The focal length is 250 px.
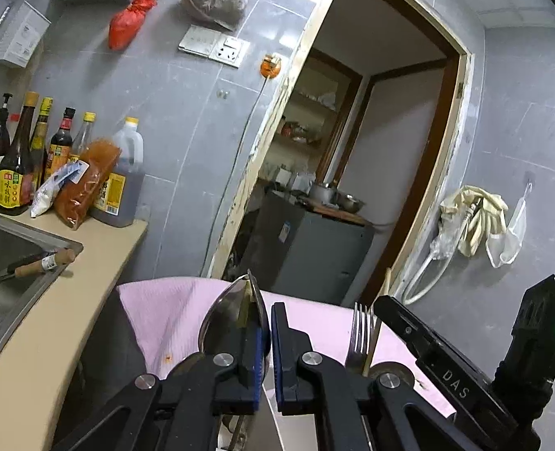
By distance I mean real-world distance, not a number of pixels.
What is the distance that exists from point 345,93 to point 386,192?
106.8 centimetres

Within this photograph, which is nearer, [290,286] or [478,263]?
[478,263]

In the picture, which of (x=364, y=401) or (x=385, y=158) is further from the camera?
(x=385, y=158)

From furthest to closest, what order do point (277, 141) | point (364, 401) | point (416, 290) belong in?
1. point (277, 141)
2. point (416, 290)
3. point (364, 401)

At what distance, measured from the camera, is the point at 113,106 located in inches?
19.51

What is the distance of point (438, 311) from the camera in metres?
0.83

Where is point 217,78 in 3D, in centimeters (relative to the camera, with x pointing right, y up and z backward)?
(-14.8, 38.3, -55.6)

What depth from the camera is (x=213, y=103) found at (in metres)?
0.58

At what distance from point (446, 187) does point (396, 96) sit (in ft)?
3.15

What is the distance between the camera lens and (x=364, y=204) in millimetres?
1417

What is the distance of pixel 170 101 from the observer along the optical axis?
54.1 centimetres

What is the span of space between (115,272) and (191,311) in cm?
15.8

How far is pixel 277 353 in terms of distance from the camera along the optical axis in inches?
3.17

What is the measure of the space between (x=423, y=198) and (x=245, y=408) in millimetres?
1078

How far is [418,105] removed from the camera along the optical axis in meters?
1.25

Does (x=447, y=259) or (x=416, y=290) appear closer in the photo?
(x=447, y=259)

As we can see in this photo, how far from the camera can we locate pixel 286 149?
6.749 feet

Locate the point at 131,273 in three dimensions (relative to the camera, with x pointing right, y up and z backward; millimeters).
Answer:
(-424, -133, -637)

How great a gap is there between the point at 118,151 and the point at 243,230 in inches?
52.06

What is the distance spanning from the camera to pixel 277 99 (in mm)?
629

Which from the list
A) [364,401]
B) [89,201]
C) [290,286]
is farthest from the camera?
[290,286]

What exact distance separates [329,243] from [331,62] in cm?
158.5

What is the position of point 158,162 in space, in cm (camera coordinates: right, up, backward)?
(-30.1, 16.6, -58.0)
